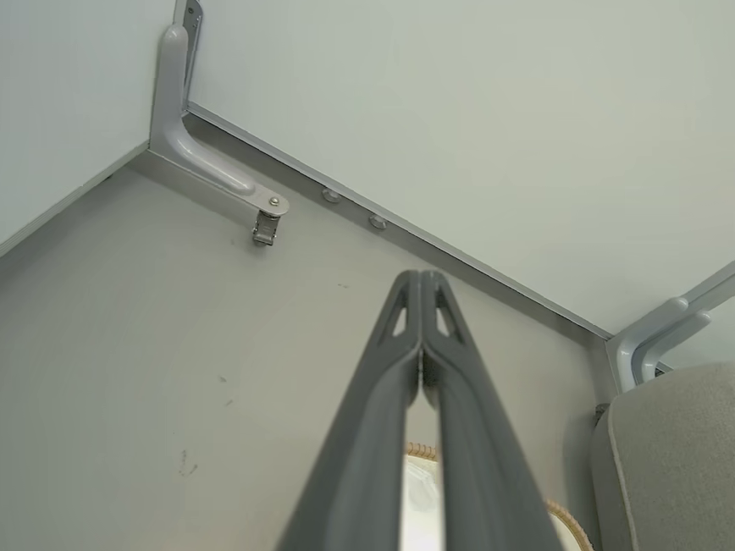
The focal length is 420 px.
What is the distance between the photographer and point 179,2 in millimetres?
441

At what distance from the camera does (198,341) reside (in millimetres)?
512

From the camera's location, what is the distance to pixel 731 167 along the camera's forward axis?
1.799 feet

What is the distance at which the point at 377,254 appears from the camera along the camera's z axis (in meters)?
0.742

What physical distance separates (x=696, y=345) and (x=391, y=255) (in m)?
0.662

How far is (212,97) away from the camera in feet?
2.093

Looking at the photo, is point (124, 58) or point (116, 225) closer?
point (124, 58)

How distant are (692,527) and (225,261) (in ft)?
2.158

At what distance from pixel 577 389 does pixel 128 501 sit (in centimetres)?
71.3

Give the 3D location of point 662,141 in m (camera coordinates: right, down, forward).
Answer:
(0.426, -0.193, 0.547)

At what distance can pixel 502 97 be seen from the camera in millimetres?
553

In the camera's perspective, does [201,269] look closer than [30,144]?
No

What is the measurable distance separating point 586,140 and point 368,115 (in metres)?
0.323

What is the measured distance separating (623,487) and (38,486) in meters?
0.656

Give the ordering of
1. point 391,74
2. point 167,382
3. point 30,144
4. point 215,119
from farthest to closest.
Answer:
point 215,119 > point 391,74 > point 167,382 > point 30,144

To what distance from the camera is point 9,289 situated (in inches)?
17.72

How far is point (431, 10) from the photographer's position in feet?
1.637

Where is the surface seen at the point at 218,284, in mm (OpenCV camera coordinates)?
(-193, 12, 566)

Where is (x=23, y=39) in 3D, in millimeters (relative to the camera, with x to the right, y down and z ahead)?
(-243, -167, 296)

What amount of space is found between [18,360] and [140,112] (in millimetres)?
288

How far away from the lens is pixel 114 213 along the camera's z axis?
0.554 metres

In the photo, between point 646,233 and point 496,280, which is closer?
point 646,233

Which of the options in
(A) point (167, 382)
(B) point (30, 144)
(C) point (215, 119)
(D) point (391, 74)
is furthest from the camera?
(C) point (215, 119)
